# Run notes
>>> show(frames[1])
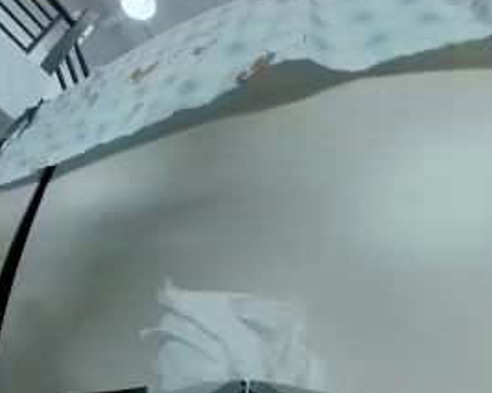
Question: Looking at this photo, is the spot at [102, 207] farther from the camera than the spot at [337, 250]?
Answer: yes

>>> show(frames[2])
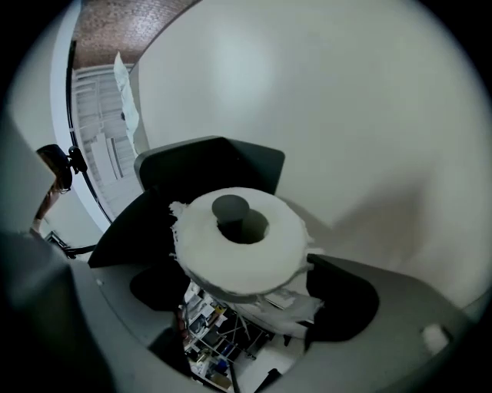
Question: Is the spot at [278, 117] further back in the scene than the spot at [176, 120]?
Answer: no

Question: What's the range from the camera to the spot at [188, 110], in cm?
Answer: 14.2 cm

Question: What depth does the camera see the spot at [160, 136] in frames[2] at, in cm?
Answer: 22.8 cm

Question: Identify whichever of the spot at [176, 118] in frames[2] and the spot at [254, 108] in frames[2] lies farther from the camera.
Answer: the spot at [176, 118] in frames[2]

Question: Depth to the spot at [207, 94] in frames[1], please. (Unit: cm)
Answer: 39.9 cm

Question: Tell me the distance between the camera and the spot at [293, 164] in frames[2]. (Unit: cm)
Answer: 12.5 cm

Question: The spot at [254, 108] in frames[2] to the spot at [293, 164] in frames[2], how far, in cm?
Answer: 7.7 cm

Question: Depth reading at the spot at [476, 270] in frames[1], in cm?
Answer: 16.6 cm

